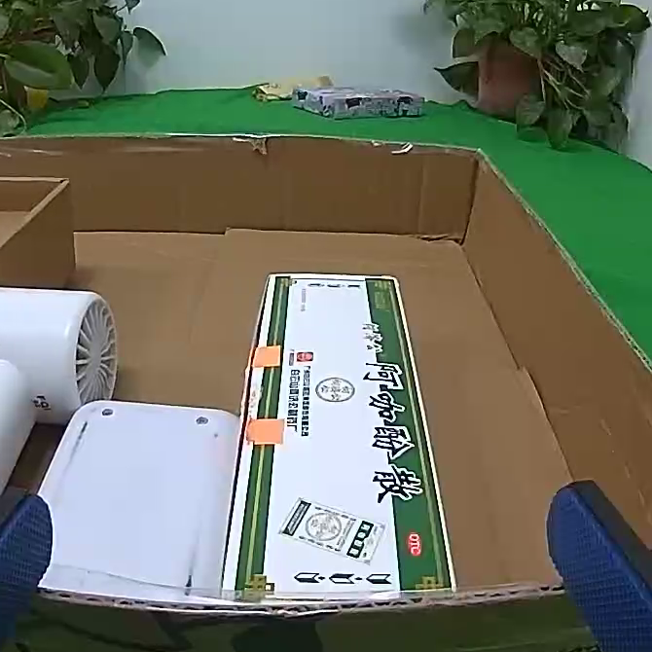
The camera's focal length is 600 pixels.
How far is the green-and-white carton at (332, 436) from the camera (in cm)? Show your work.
Physical size ≈ 6.2 cm
Endpoints: (241, 436), (428, 436)
Apparent size = 428 − 241 = 187 px
Distance = focal length × physical size / apparent size = 600 × 6.2 / 187 = 19.9 cm
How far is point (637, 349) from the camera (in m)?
0.191
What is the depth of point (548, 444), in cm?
24.4
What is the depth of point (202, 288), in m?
0.361
